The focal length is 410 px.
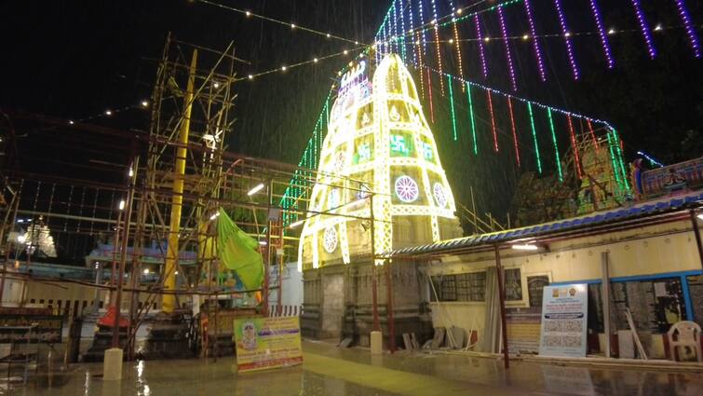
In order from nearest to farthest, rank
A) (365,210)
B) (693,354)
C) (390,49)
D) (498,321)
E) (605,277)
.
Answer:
(693,354) < (605,277) < (498,321) < (365,210) < (390,49)

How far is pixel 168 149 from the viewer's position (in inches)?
685

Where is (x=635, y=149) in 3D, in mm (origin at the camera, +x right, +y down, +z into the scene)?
(14530, -2477, 21219)

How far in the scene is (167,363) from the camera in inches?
470

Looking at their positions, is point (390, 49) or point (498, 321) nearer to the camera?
point (498, 321)

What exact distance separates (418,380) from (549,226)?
502cm

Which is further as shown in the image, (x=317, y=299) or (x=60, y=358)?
(x=317, y=299)

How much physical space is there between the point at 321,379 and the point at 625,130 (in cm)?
2029

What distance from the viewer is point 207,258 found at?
14.6 m

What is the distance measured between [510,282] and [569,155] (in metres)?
14.8

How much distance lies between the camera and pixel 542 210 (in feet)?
81.6

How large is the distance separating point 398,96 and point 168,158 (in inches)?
452

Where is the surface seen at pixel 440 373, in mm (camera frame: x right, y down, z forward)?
(2172, 4254, 10078)

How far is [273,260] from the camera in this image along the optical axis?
2719cm

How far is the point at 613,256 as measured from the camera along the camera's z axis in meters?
11.1

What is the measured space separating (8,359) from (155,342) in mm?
4597

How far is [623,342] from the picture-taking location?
33.7ft

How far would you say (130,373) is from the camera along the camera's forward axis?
10273mm

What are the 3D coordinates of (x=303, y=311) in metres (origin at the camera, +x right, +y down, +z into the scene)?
(-2.43, 5.70, 20.81)

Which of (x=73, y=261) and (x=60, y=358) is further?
(x=73, y=261)

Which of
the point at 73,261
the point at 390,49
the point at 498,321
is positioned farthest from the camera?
the point at 73,261

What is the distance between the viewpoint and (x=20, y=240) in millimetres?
23031

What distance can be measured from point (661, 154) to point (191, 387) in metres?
22.5
